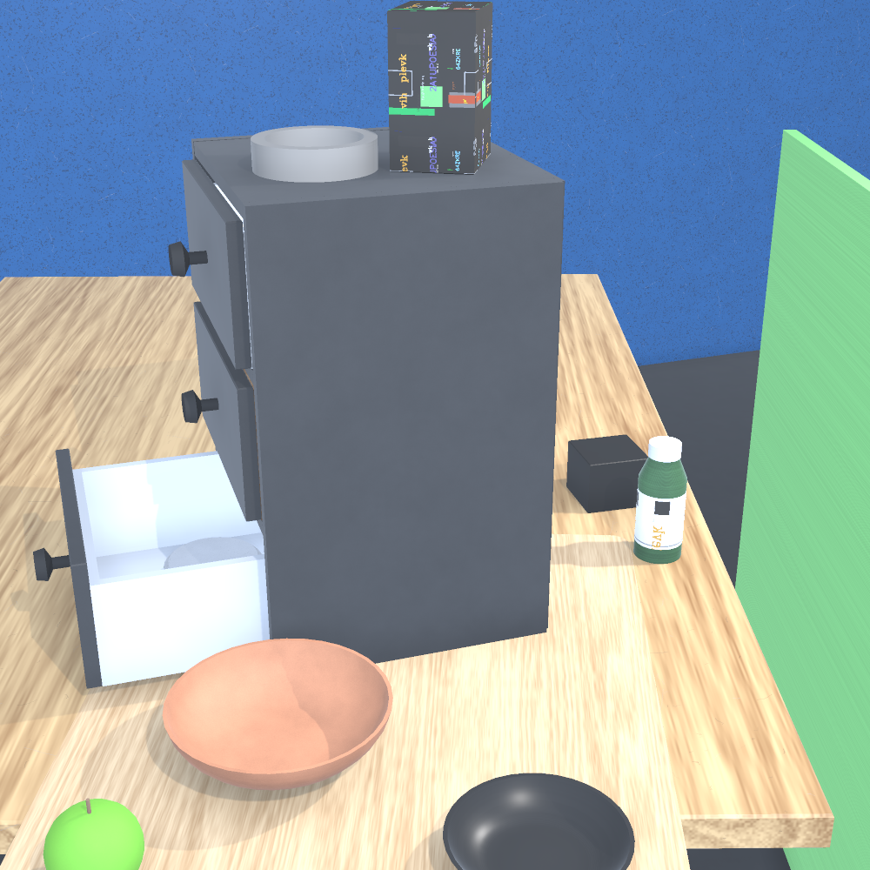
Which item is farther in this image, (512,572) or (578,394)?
(578,394)

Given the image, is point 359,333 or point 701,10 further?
point 701,10

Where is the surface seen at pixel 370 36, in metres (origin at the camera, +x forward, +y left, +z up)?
(3.328, 0.168, 1.031)

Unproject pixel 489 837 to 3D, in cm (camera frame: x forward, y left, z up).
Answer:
(85.5, -3.6, -26.8)

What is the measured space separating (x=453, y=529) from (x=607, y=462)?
0.304 m

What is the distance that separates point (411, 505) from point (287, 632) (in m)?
0.140

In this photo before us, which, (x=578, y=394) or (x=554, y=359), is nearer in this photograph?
(x=554, y=359)

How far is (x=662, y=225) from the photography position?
3.830 metres

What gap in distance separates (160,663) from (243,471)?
0.569 feet

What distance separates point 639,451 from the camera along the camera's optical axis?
130.6 centimetres

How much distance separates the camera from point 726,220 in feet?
12.788

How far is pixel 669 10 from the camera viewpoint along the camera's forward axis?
3576mm

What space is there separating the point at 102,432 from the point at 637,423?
0.624m

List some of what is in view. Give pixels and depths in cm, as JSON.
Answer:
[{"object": "box", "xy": [605, 472], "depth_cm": 128.3}]

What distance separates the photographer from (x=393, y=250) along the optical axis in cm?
91.9

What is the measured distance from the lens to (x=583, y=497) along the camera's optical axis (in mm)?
1305

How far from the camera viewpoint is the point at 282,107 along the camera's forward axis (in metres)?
3.322

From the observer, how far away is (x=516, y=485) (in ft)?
3.373
